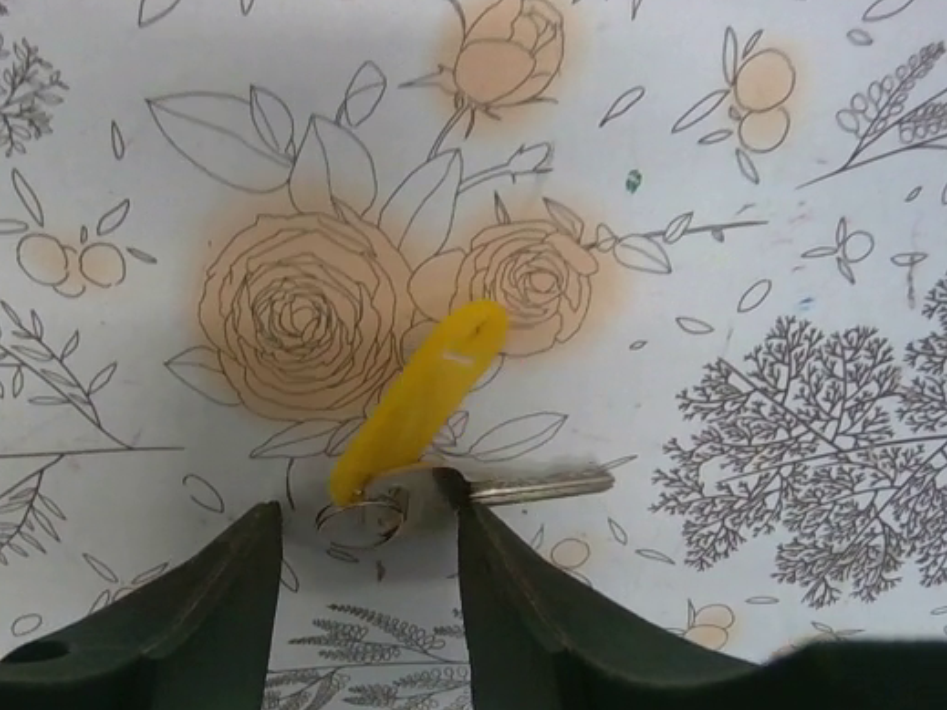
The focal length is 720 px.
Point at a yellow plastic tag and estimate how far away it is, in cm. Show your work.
Pixel: (466, 344)
Edges: (344, 504), (492, 303)
Span in pixels = sqrt((492 - 344)^2 + (504 - 303)^2) = 250 px
True span ≈ 5.1 cm
Depth = focal length * true span / span in pixels = 720 * 5.1 / 250 = 14.7 cm
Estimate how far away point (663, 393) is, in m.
0.14
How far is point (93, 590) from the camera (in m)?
0.16
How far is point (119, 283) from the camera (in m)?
0.13
